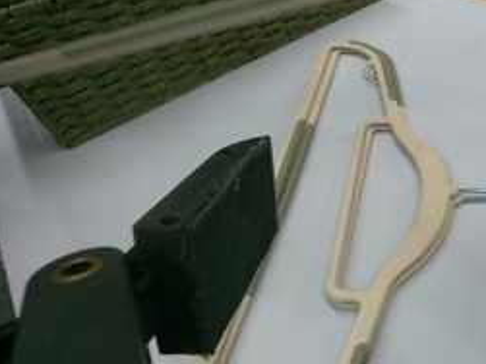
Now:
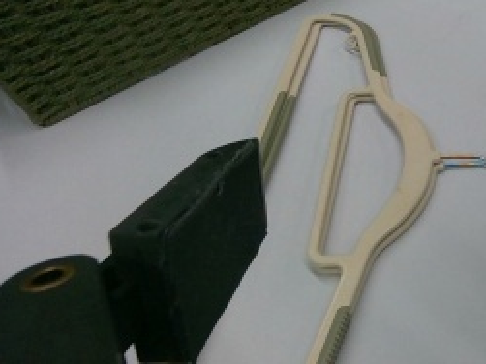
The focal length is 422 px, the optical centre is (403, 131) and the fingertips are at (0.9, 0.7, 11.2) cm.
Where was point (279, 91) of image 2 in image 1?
[298, 119]
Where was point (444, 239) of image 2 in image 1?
[462, 275]
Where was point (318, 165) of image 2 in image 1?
[336, 196]
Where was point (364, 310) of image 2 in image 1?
[383, 346]
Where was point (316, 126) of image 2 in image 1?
[334, 156]
